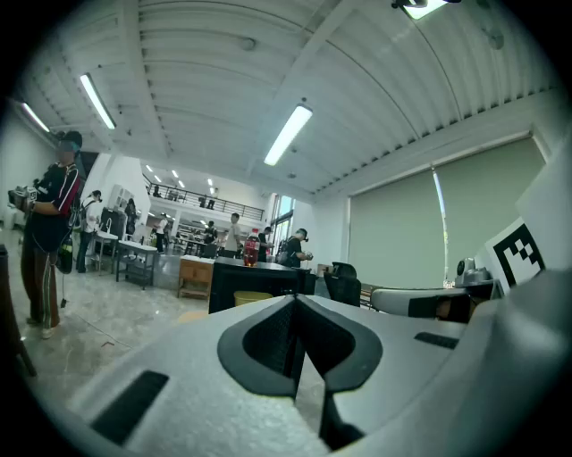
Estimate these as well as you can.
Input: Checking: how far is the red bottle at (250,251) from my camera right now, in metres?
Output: Roughly 0.540 metres.
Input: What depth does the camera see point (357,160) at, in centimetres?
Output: Roughly 212.0 centimetres.
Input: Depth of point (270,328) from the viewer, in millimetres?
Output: Roughly 73 millimetres.
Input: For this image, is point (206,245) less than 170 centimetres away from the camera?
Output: No.
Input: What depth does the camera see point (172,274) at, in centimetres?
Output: Roughly 256.3 centimetres.
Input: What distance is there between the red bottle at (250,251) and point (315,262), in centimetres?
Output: Roughly 283.1 centimetres.
